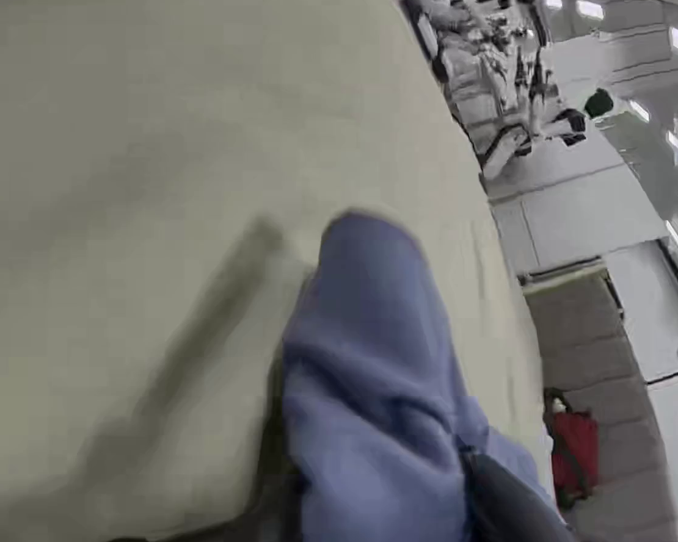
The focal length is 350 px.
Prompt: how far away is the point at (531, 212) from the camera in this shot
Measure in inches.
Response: 116.0 in

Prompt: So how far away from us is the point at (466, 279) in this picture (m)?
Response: 0.389 m

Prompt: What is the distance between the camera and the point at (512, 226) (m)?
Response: 2.998 m

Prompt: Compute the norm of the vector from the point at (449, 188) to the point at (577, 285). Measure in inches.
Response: 41.1 in

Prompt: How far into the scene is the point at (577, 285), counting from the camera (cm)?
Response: 114.0 cm

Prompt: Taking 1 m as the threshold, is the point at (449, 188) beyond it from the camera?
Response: No

